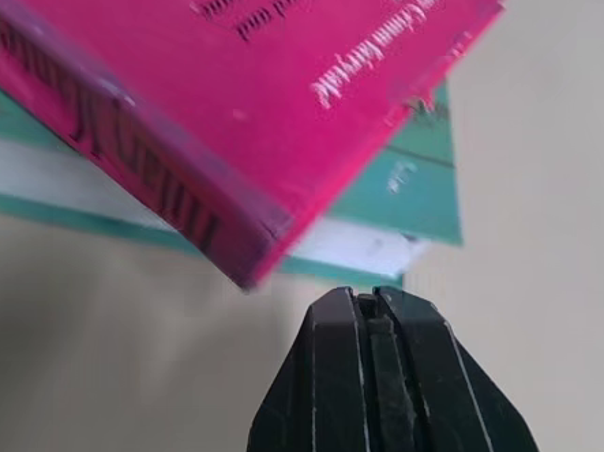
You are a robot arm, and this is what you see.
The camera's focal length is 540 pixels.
- point x=40, y=38 camera range: 103 millimetres.
- point x=165, y=38 camera distance: 108 millimetres.
- depth at point x=119, y=144: 107 millimetres.
- depth at point x=357, y=319: 78 millimetres.
- distance between point x=119, y=144 and point x=165, y=38: 23 millimetres.
- point x=177, y=82 depth value: 104 millimetres.
- spatial distance point x=300, y=217 to point x=357, y=319: 29 millimetres.
- point x=340, y=40 depth beyond point x=300, y=217: 26 millimetres.
